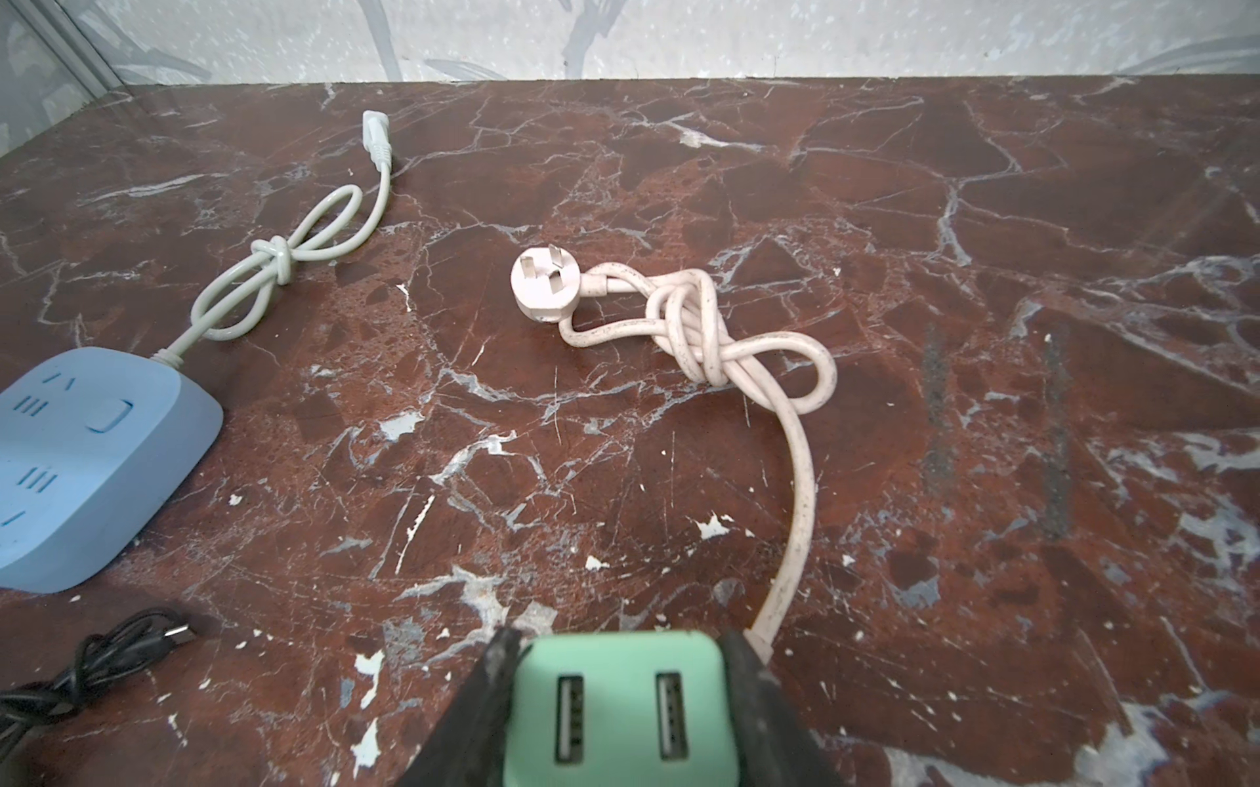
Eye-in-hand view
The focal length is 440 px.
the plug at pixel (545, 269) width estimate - 3.6 centimetres
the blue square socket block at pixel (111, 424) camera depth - 19.7 centimetres
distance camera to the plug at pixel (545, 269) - 23.2 centimetres
